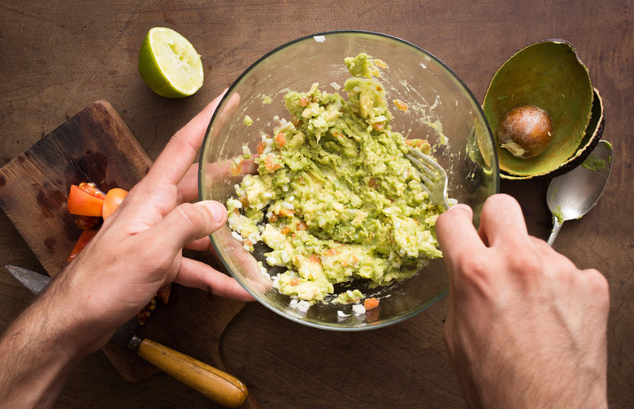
Quick check: the mashed avocado @ (336, 192) wider than 6.1 cm?
Answer:
Yes
Could you tell me the width of the glass bowl @ (423, 118)? Report lengths in centimeters. A rough figure will do. Number only.
Answer:
20
Could you tell me how far apart the mashed avocado @ (336, 192) and the tomato wedge @ (85, 200) really are? Report lengths in centimeters. A rough figure will do. Number only.
Answer:
19
Is the width of the tomato wedge @ (85, 200) above 5 cm?
Answer:
No
